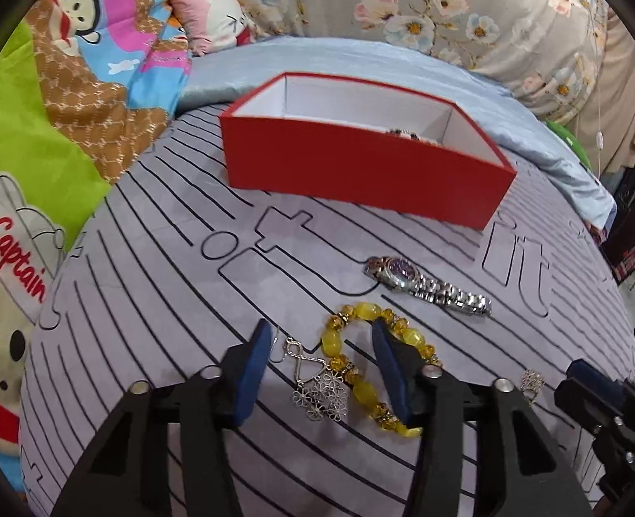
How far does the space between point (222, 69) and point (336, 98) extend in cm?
28.3

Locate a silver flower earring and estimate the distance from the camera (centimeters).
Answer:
[322, 387], 11.4 centimeters

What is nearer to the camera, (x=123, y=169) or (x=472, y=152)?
(x=472, y=152)

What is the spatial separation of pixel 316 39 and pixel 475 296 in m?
1.089

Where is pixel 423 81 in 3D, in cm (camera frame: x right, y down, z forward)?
(24.7, -41.3, 45.4)

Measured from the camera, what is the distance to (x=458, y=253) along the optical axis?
174mm

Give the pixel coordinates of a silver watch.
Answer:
[427, 286]

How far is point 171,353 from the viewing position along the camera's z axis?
11.5 cm

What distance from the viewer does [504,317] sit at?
0.467ft

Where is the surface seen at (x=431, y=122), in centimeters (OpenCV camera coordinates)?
(15.2, -18.1, 28.2)

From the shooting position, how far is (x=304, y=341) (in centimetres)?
12.9

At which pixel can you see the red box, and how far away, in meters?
(361, 174), 0.173 meters

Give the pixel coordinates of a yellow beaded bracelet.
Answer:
[364, 390]

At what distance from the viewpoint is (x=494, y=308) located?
147 mm

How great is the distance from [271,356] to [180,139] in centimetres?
27.5

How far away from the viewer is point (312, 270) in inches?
6.07

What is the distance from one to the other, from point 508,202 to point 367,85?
222 millimetres

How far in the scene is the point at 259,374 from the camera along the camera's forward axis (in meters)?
0.091

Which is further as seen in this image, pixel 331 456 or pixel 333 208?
pixel 333 208

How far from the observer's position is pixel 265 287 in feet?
0.479

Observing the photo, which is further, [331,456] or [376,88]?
[376,88]
